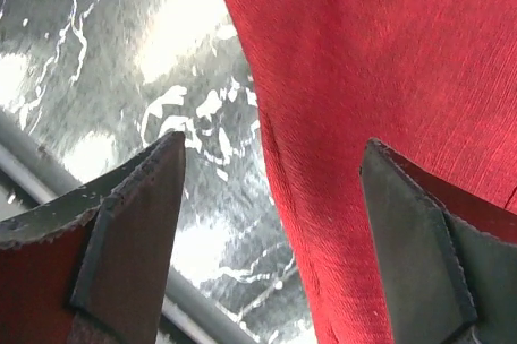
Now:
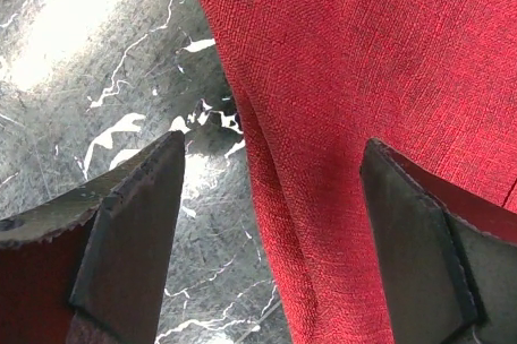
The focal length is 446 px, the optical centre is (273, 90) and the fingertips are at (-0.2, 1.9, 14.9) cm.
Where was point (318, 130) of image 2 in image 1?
[319, 109]
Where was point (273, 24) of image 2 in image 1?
[276, 10]
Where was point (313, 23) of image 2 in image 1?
[315, 10]
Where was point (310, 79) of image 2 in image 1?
[311, 62]
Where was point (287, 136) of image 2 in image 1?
[289, 113]
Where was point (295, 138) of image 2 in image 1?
[296, 115]
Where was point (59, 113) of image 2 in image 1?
[123, 84]
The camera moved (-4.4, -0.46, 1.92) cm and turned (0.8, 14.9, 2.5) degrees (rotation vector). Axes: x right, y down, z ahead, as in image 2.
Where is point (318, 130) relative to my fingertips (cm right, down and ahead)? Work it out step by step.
In image 1: (319, 109)
Lens distortion: small
With the camera's turn undone = (319, 109) rotated by (-0.8, -14.9, -2.5) degrees = (203, 116)
Parallax in x = 203 - 318 = -115 px
Pixels from centre = 203 - 273 = -70 px
Depth = (focal length * move right - pixels from centre * move ahead) / parallax = (446 * (-4.4) - (-70) * 1.92) / (-115) = (-1962.4 - (-134.4)) / (-115) = -1828 / (-115) = 15.9 cm
Right of the camera = (x - centre x) * depth / focal length = (318 - 273) * 15.9 / 446 = 1.6 cm
Down from the camera = (y - centre y) * depth / focal length = (130 - 90) * 15.9 / 446 = 1.4 cm
From the fingertips = (right, down, depth) - fingertips = (1.6, 1.4, 15.9) - (-0.2, 1.9, 14.9) = (1.8, -0.5, 1.0) cm
Between the fingers? maybe
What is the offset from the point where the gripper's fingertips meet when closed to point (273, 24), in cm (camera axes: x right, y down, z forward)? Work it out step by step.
In image 1: (276, 10)
Lens distortion: small
With the camera's turn undone = (276, 10) rotated by (-0.8, -14.9, -2.5) degrees = (154, 16)
Parallax in x = 154 - 273 = -119 px
Pixels from centre = 154 - 273 = -119 px
Depth = (focal length * move right - pixels from centre * move ahead) / parallax = (446 * (-4.4) - (-119) * 1.92) / (-119) = (-1962.4 - (-228.48)) / (-119) = -1733.92 / (-119) = 14.6 cm
Right of the camera = (x - centre x) * depth / focal length = (273 - 273) * 14.6 / 446 = 0.0 cm
Down from the camera = (y - centre y) * depth / focal length = (24 - 90) * 14.6 / 446 = -2.2 cm
From the fingertips = (right, down, depth) - fingertips = (0.0, -2.2, 14.6) - (-0.2, 1.9, 14.9) = (0.2, -4.1, -0.3) cm
Between the fingers? no
